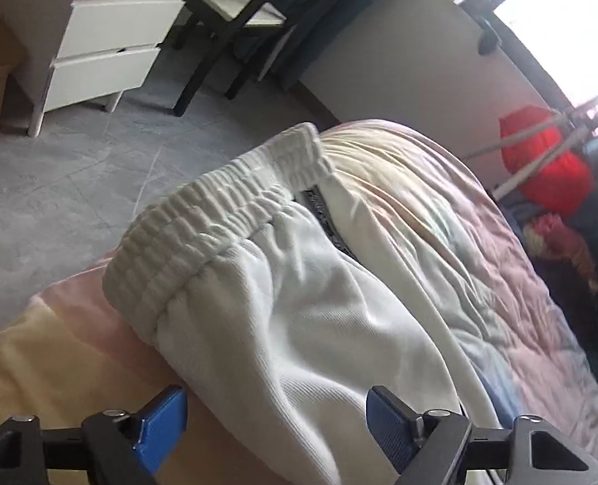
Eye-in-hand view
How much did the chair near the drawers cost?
Can't tell from the photo.

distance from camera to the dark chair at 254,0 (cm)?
109.3 centimetres

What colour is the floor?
The floor is grey.

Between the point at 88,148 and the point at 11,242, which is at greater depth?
The point at 88,148

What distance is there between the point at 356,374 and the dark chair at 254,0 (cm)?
118.2 centimetres

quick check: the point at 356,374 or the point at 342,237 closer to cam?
The point at 356,374

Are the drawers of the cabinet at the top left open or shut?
Shut.

